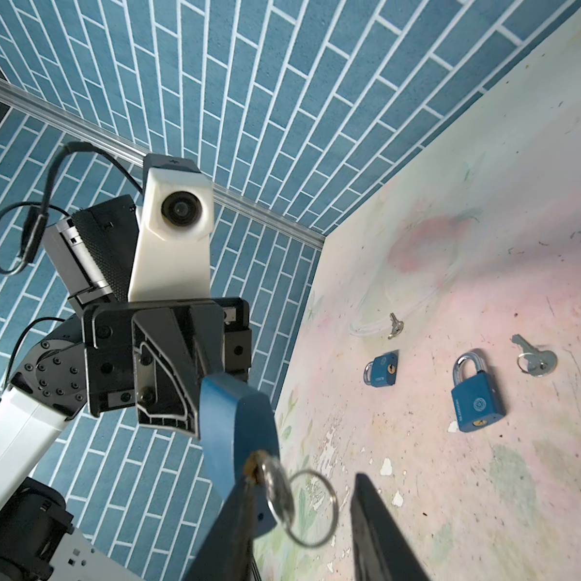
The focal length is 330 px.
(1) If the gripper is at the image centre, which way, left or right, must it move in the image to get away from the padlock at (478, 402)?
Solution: left
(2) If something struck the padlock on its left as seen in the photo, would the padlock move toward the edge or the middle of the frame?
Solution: the edge
